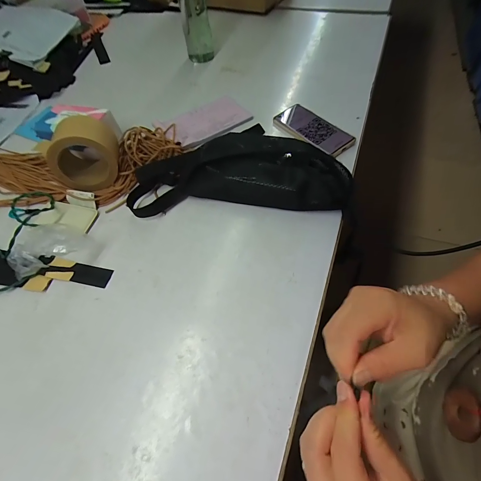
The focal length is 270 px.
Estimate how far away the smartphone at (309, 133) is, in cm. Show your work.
Edge pixels: (282, 111), (345, 149)
Real size parallel to the image plane ≈ 15.3 cm
Apparent size = √((345 − 282)² + (149 − 111)²) = 74 px
Depth = focal length × real size ÷ apparent size = 270 × 15.3 ÷ 74 = 55.8 cm
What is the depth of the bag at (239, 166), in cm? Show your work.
Edge pixels: (135, 176), (347, 169)
Real size parallel to the image plane ≈ 37.1 cm
Apparent size = √((347 − 135)² + (176 − 169)²) = 212 px
Depth = focal length × real size ÷ apparent size = 270 × 37.1 ÷ 212 = 47.2 cm
